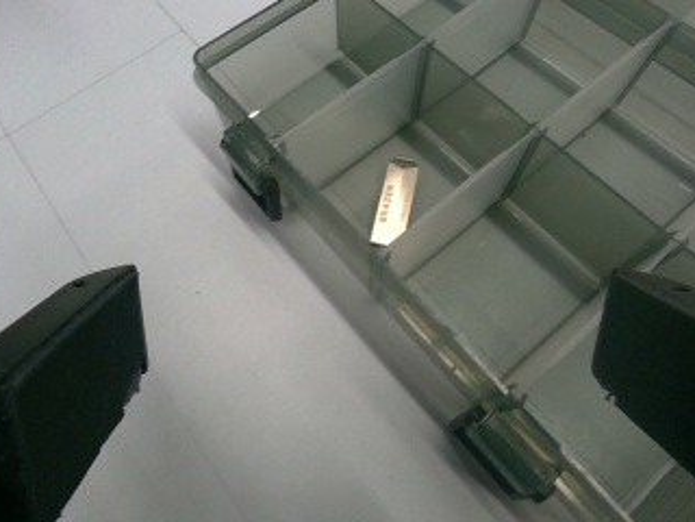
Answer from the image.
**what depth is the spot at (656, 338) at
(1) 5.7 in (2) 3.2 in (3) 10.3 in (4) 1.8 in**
2

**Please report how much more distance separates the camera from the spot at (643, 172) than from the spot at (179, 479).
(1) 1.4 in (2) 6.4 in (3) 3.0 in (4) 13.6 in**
1

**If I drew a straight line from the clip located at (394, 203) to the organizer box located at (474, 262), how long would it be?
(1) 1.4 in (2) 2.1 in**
1

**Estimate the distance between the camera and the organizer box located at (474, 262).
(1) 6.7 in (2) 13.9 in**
1

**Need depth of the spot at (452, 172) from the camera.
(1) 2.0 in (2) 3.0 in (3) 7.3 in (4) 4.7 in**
3

